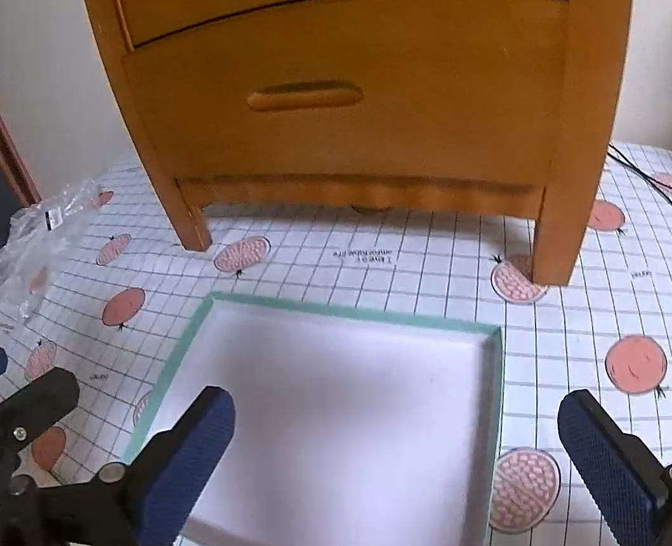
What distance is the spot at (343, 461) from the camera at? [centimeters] Looks like 27.8cm.
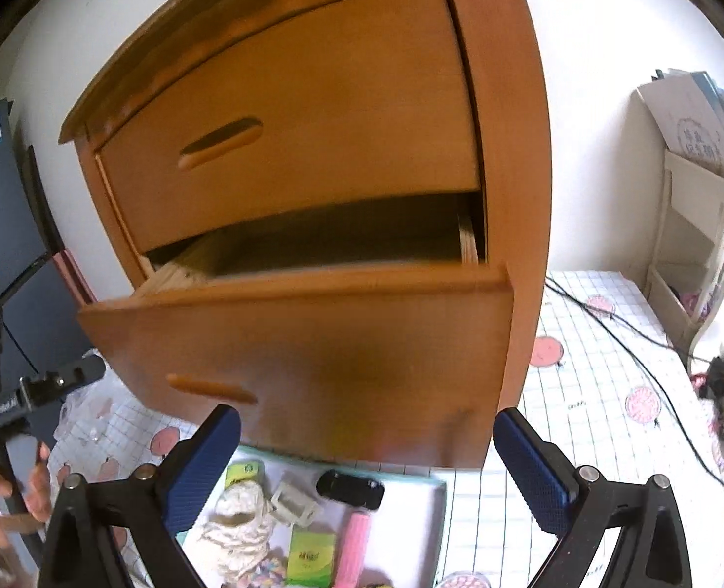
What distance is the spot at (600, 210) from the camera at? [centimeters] Looks like 44.6cm.
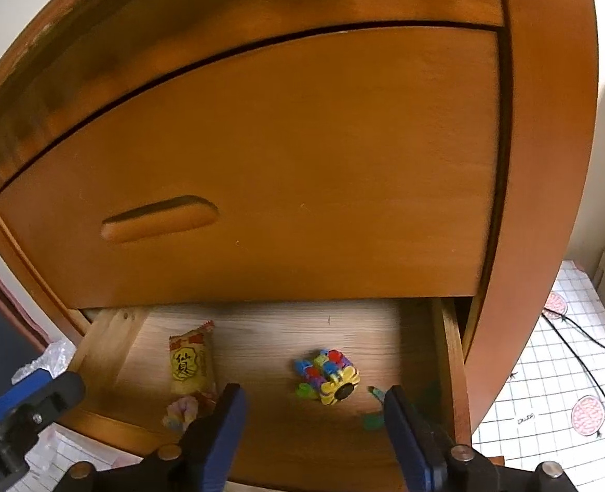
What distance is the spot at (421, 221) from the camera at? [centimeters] Looks like 14.9cm.
